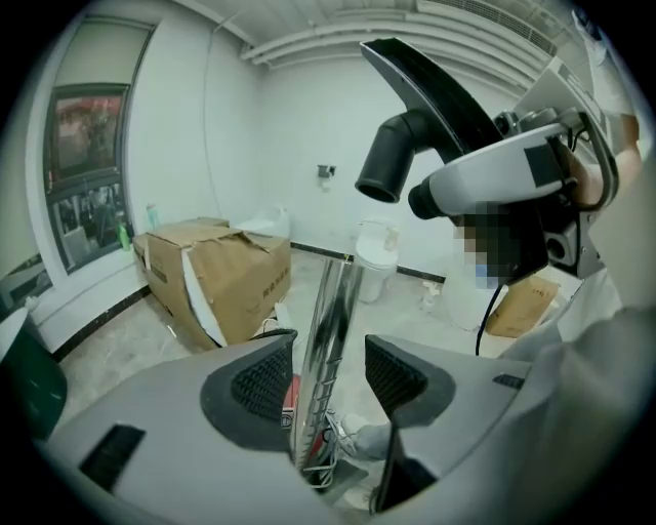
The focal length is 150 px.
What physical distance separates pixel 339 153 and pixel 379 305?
160.3 cm

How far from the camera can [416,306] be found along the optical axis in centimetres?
130.0

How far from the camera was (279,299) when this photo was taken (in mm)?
1151

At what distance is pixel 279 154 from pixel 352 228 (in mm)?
1278

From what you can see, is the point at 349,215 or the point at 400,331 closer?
the point at 400,331

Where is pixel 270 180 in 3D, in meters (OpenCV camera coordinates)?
(-0.782, -1.002, 1.776)

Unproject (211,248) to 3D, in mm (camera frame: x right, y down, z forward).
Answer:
(-484, -43, 535)

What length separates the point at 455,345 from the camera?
0.912m

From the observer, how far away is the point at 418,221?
1.562 m

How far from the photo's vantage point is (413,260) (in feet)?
5.758

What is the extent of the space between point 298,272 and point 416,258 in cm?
138.7

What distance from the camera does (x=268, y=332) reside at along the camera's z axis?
0.873 metres

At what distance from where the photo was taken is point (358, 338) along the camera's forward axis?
3.144 ft

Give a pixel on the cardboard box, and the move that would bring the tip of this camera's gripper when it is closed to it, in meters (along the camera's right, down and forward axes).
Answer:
(221, 276), offset (-0.479, 0.020, 0.473)

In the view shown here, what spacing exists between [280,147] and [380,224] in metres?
1.500

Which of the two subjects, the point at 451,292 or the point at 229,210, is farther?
the point at 229,210

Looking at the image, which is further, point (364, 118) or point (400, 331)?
point (364, 118)

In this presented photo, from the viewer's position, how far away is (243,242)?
73.2 cm
